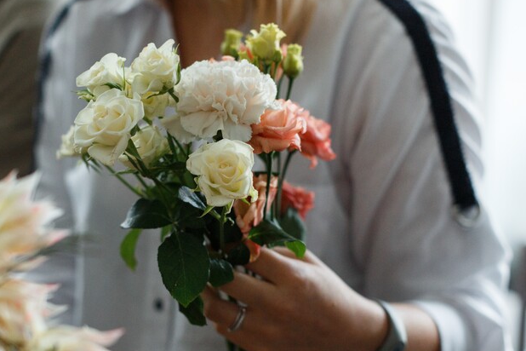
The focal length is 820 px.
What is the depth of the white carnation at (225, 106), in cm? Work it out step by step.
Edges: (175, 92), (276, 92)
Actual size ≈ 6.4 cm
Apparent size = 276 − 175 = 101 px
Depth = focal length × actual size / apparent size = 820 × 6.4 / 101 = 52.0 cm
